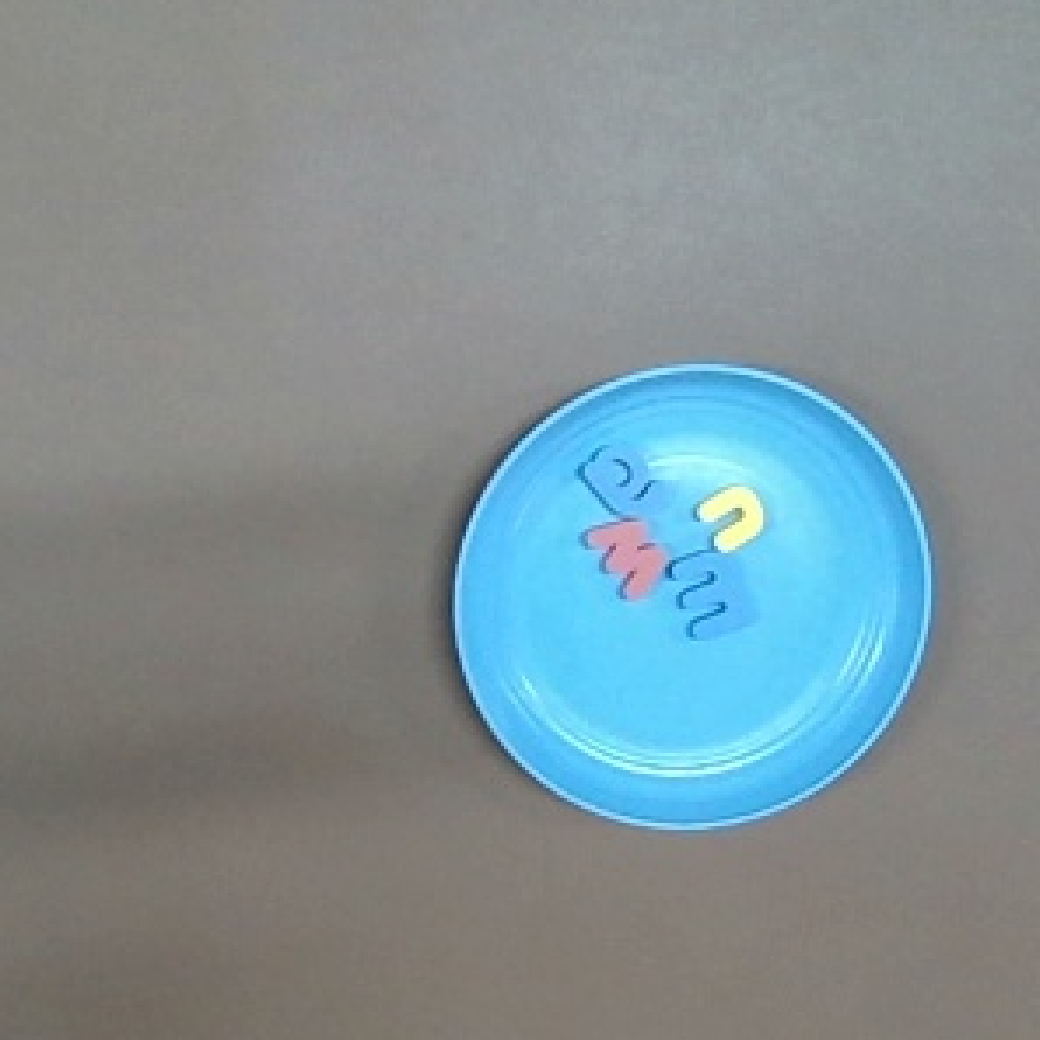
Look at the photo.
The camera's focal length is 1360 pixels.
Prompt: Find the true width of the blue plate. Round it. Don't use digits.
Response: Twenty centimetres.

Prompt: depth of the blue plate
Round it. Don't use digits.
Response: Fifty-seven centimetres.

